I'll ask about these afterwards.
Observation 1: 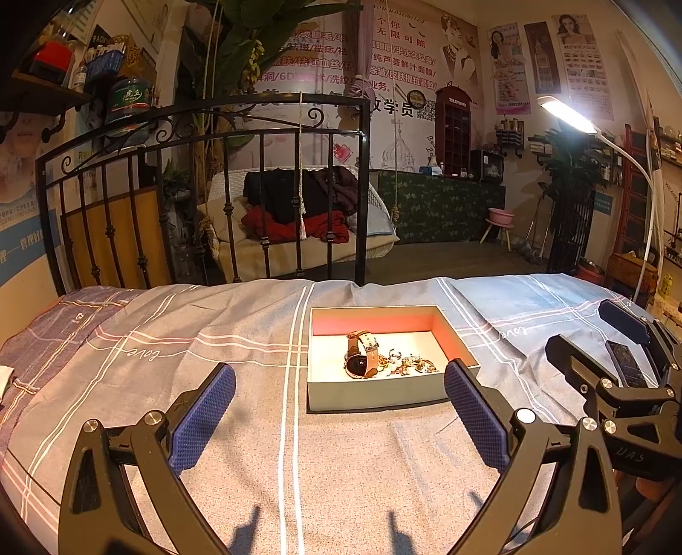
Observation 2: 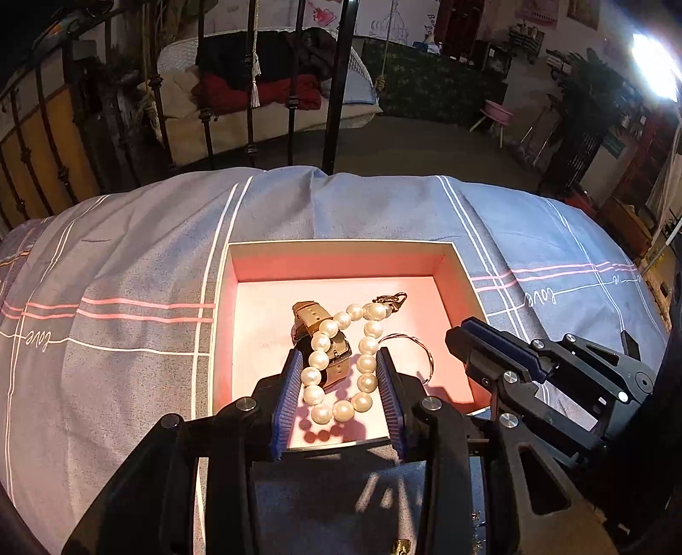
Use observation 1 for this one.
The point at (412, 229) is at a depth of 99.1 inches.
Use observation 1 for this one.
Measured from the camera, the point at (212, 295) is 18.4 inches away.
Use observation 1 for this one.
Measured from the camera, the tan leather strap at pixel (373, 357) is 11.8 inches away.
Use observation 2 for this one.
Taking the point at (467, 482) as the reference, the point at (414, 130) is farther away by 71.2 inches.
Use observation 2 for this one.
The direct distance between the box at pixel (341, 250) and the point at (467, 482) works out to 7.4 inches.
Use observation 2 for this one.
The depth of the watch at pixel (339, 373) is 6.3 inches.
